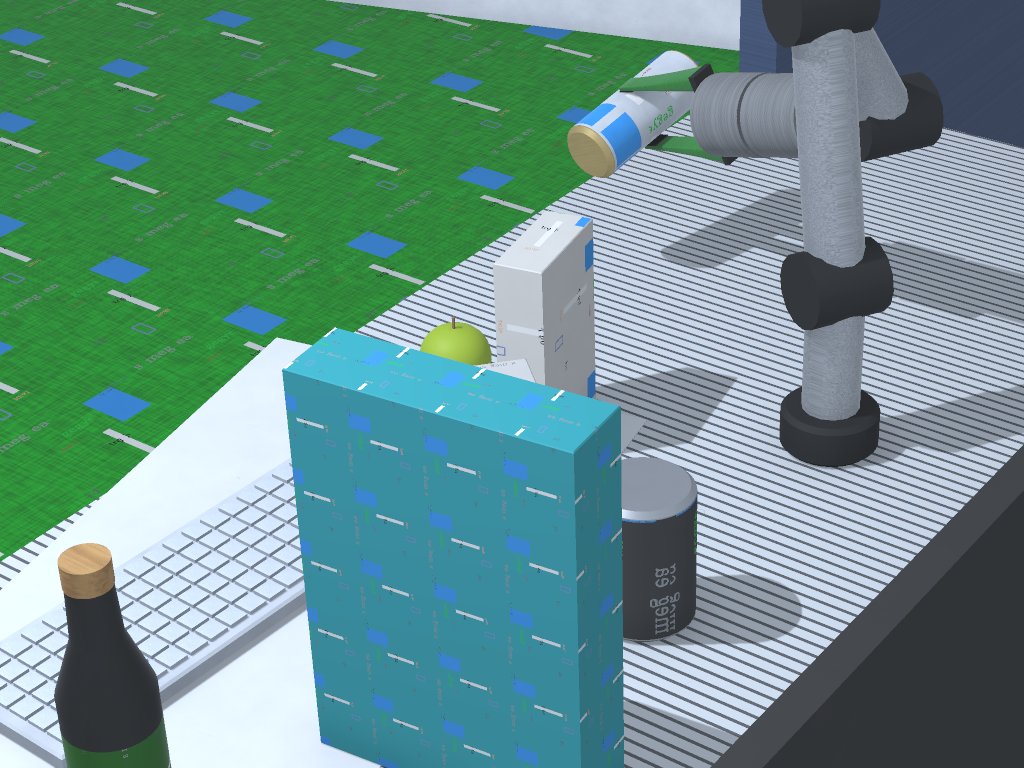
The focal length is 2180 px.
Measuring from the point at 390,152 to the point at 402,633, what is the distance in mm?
2873

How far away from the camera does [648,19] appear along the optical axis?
454.5cm

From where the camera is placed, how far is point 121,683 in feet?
4.081

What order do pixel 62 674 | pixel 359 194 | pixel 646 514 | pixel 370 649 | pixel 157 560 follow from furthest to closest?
pixel 359 194 > pixel 157 560 > pixel 646 514 > pixel 370 649 > pixel 62 674

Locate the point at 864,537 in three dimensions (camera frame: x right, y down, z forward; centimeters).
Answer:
(26.0, 11.3, 160.7)

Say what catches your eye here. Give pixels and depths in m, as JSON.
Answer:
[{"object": "bottle", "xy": [104, 674], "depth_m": 1.239}, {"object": "can", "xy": [657, 548], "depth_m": 1.465}]

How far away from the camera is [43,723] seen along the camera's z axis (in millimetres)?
1431

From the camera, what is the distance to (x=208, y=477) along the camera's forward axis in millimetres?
1703

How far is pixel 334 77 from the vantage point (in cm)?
445.6

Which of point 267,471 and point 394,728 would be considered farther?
point 267,471

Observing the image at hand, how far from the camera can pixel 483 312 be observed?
1.912 m

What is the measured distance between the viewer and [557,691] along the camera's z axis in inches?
50.79

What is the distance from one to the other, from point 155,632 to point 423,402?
1.219ft

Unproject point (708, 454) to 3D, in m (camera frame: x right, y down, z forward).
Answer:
(0.154, 0.055, 1.708)

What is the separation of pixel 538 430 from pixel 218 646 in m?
0.390

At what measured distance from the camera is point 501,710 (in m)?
1.324

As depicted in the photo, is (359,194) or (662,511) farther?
(359,194)

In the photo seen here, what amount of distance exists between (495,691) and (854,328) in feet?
1.565
